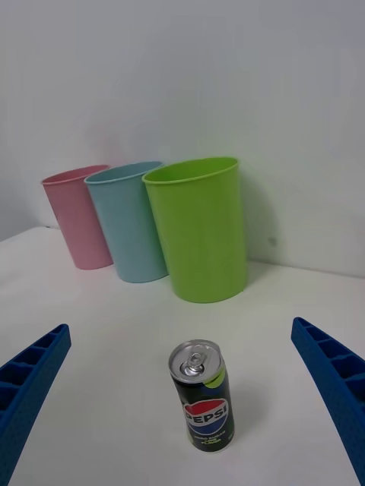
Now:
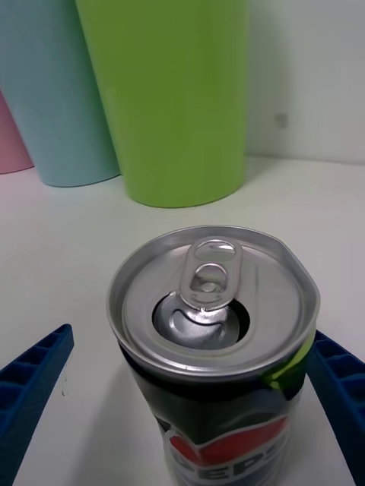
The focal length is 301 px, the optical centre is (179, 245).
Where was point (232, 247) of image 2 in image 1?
[203, 347]
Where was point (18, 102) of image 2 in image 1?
[111, 236]
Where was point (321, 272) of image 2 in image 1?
[275, 349]
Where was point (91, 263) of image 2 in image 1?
[153, 338]
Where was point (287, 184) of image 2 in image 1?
[273, 286]
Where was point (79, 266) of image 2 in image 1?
[147, 340]
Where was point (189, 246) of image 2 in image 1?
[192, 346]
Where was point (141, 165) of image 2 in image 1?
[181, 278]
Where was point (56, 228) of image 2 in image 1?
[132, 314]
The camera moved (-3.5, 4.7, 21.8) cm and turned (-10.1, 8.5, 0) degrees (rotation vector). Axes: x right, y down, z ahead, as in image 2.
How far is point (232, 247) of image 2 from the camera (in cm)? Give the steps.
Same point in image 1: (203, 347)
Lens distortion: small
Corrected for the turn = (203, 347) rotated by (10.1, -8.5, 0) degrees = (158, 290)
Disparity in x = 158 − 232 = -74 px
Pixels from centre = 158 − 179 = -21 px
Depth = (focal length × move right − pixels from centre × move ahead) ÷ disparity = (301 × (-3.5) − (-21) × 21.8) ÷ (-74) = (-1053.5 − (-457.8)) ÷ (-74) = -595.7 ÷ (-74) = 8.1 cm
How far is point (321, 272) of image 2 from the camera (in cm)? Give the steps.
Same point in image 1: (275, 349)
Lens distortion: small
Corrected for the turn = (275, 349) rotated by (10.1, -8.5, 0) degrees = (225, 290)
Disparity in x = 225 − 321 = -96 px
Pixels from centre = 225 − 179 = 46 px
Depth = (focal length × move right − pixels from centre × move ahead) ÷ disparity = (301 × (-3.5) − 46 × 21.8) ÷ (-96) = (-1053.5 − 1002.8) ÷ (-96) = -2056.3 ÷ (-96) = 21.4 cm
